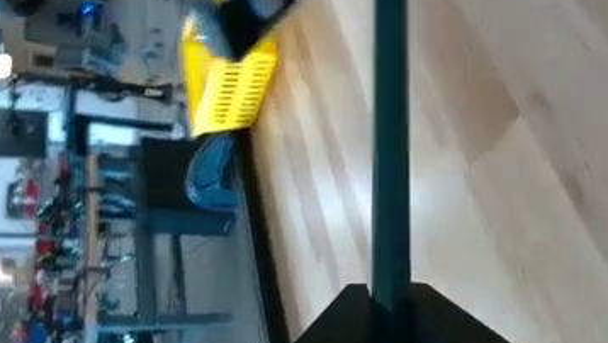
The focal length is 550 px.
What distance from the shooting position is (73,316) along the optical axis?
11.885ft

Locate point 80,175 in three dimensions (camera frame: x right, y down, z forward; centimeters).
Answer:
(-154.5, 3.7, 394.2)

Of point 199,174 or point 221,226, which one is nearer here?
point 199,174

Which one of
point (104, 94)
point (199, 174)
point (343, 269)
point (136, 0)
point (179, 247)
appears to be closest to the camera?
point (343, 269)

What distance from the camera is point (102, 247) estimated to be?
3536mm

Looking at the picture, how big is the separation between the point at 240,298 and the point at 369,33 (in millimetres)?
3099

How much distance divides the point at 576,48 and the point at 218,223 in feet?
11.009

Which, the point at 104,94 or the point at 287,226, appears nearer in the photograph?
the point at 287,226

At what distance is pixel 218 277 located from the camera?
373.9 centimetres

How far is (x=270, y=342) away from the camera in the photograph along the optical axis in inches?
17.17

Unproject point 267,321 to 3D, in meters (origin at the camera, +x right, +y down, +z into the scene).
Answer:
(-0.030, 0.123, 0.446)

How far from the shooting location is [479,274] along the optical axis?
239 mm

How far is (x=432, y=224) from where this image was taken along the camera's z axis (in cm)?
27.6

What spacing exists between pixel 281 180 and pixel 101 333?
10.632 feet

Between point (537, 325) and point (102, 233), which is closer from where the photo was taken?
point (537, 325)

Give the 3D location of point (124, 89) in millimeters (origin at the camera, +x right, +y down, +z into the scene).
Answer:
(-1460, -665, 4689)

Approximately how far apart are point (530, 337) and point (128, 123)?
437.3 centimetres

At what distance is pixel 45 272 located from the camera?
391.0 centimetres

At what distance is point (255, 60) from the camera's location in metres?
0.491

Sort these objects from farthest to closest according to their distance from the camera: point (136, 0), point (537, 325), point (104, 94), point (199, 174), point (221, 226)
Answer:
point (136, 0) > point (104, 94) > point (221, 226) > point (199, 174) > point (537, 325)

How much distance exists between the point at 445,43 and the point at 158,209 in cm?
315.4

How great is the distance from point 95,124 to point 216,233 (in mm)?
1369

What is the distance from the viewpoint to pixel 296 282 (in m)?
0.429
